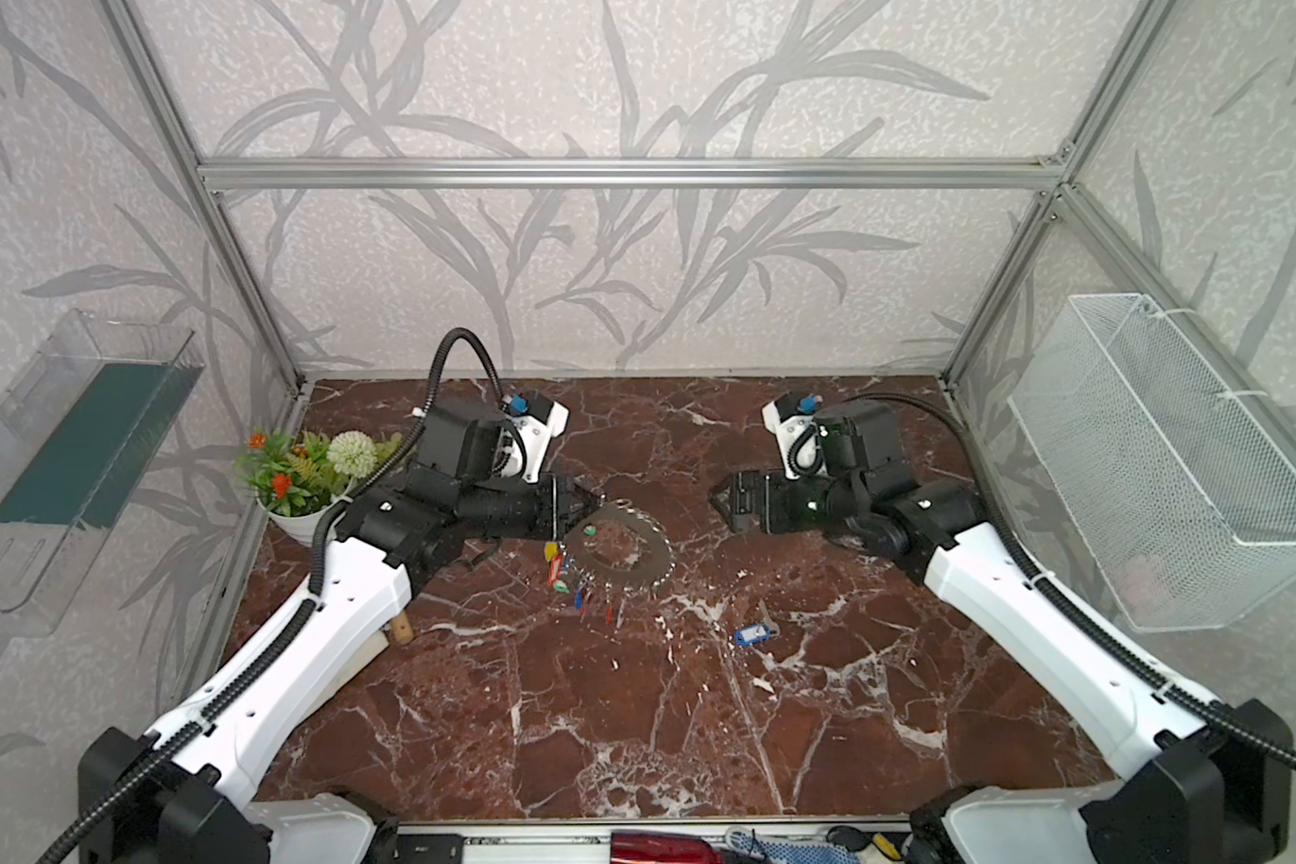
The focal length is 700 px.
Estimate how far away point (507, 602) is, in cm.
96.5
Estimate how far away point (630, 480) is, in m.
1.101
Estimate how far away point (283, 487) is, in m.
0.899
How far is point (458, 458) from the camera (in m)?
0.578
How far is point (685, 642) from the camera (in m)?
0.928
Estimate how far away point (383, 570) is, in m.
0.510
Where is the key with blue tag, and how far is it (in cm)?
(759, 632), 92.7 cm
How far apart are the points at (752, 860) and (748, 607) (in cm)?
31.4
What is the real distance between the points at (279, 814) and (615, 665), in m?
0.463
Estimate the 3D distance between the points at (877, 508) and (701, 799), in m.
0.434
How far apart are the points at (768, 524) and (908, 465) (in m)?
0.151
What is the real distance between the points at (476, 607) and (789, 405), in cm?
51.0
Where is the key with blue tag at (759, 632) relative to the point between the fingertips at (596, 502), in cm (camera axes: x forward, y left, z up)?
17.2, -21.7, -19.0
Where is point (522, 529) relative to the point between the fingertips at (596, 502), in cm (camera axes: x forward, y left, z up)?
-8.9, 7.2, -1.8
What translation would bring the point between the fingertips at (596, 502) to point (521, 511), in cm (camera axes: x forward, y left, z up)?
-9.9, 7.2, 0.0
